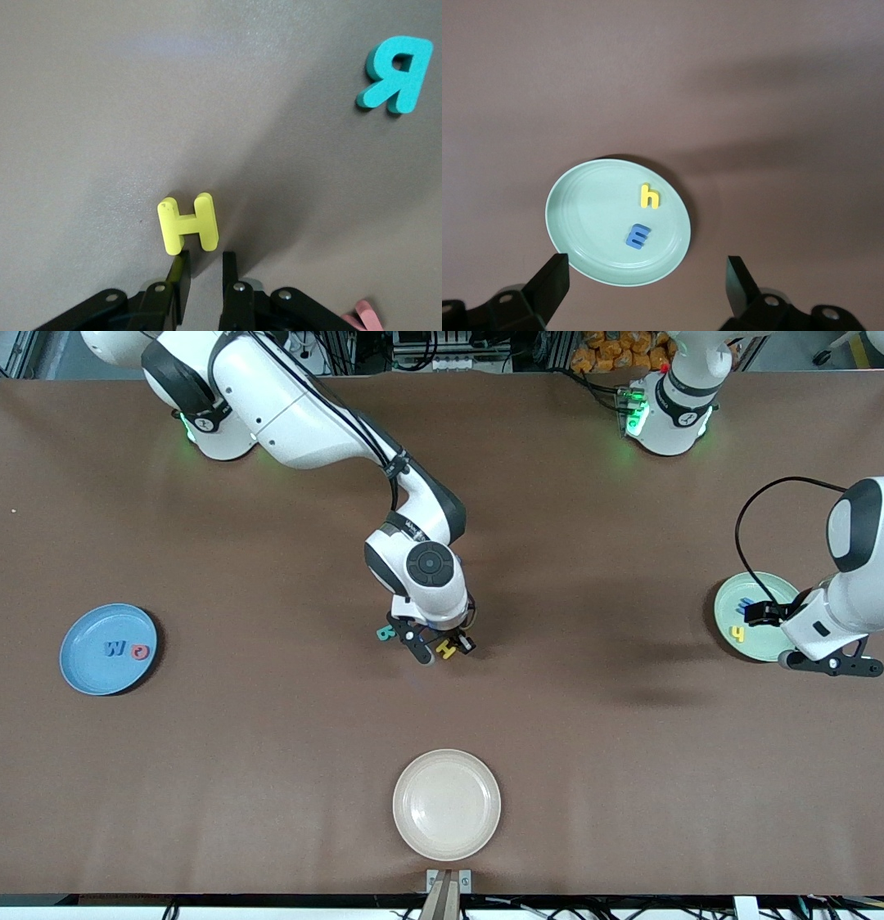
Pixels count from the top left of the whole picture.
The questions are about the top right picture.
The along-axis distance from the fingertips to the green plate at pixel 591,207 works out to 21 centimeters.
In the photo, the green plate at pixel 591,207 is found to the left of the gripper.
